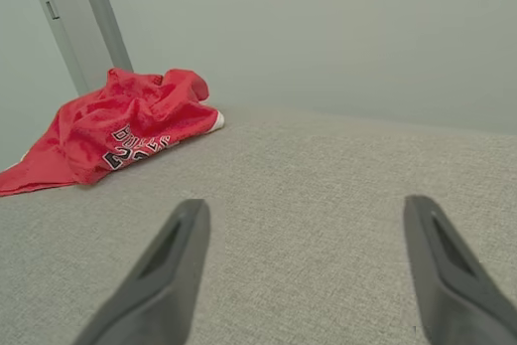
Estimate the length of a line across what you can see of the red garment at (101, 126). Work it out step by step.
Physical size ≈ 23.9 cm
Edges: (16, 164), (204, 81)
Apparent size = √((204 - 16)² + (164 - 81)²) = 206 px
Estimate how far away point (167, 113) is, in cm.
49.1
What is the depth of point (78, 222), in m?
0.404
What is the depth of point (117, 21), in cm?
108.2
